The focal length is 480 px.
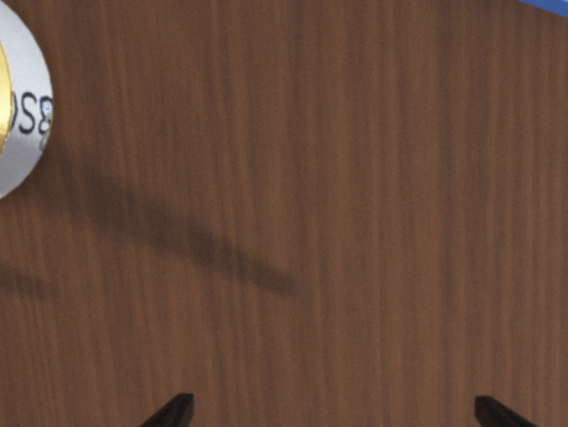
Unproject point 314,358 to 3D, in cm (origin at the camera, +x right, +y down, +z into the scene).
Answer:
(1.2, 5.8, 19.3)

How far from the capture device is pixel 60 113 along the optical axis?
0.181 m

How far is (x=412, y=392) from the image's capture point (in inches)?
7.63

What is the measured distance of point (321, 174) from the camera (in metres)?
0.183

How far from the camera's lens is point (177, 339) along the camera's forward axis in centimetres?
19.2

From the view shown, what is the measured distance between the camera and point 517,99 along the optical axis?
17.8cm

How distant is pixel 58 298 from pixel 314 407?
112 millimetres

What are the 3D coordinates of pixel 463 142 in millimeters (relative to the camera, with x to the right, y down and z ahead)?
(68, -27, 180)

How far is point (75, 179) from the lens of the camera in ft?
0.606

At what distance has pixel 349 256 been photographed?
0.187m

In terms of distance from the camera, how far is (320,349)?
0.630ft

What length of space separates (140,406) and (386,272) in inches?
4.50

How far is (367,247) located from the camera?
0.611ft

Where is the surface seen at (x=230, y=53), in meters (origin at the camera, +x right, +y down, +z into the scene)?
(-0.020, -0.059, 0.178)

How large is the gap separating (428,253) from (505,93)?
0.216ft
